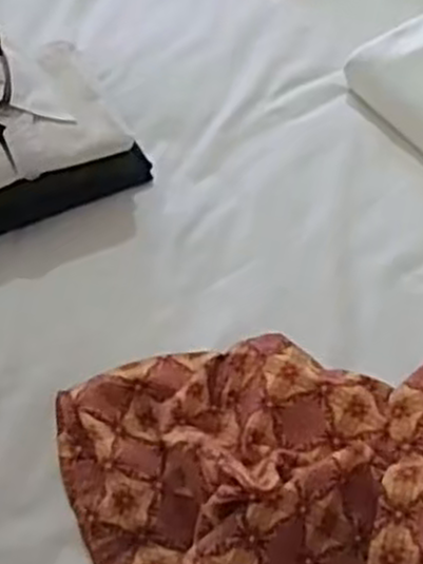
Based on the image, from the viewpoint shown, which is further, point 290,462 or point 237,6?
point 237,6

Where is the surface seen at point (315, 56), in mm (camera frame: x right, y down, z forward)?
(126, -271, 1027)

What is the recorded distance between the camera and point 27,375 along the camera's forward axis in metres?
0.705

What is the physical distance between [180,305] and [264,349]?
12.6cm

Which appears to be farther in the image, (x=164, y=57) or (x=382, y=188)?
(x=164, y=57)

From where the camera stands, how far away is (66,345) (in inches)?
28.70

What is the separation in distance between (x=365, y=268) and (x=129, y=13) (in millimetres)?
472

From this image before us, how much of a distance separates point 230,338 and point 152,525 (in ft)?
0.645

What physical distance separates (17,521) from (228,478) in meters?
0.187

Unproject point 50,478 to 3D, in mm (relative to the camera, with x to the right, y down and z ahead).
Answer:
(-125, 152, 644)

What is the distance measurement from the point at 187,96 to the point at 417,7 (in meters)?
0.353

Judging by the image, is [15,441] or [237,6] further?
[237,6]

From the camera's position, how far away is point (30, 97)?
81.8 centimetres

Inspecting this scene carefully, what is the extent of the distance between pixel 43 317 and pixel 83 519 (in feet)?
0.654

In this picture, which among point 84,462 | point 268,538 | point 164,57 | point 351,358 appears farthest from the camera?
point 164,57

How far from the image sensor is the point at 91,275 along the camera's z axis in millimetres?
783

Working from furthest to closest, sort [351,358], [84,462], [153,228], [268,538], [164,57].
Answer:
1. [164,57]
2. [153,228]
3. [351,358]
4. [84,462]
5. [268,538]

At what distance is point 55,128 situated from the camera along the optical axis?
0.794 meters

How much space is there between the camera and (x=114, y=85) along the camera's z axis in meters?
0.944

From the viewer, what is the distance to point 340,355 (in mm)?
721

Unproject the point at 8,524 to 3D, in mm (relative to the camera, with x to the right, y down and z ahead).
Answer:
(-152, 183, 624)

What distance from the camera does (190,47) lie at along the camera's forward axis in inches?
40.06

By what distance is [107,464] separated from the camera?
0.627 meters
